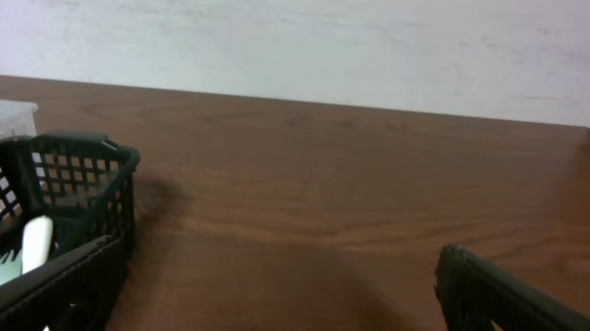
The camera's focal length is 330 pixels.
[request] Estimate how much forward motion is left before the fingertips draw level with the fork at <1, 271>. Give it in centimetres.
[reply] 11.9 centimetres forward.
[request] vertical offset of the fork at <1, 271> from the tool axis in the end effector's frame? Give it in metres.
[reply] The up/down move of the end effector in its own frame that lines it up with the fork at <1, 271> is 0.124 metres down.
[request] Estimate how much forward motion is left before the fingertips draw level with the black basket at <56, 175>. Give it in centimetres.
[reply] 19.2 centimetres forward.
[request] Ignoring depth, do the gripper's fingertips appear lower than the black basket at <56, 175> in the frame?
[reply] Yes.
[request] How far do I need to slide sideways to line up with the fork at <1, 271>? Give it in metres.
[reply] 0.215 metres to the left, more or less.
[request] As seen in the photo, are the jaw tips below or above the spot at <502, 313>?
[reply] In the photo, the jaw tips are above the spot at <502, 313>.
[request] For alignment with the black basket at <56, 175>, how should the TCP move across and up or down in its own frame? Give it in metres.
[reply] The gripper should go 0.205 metres to the left and 0.081 metres down.
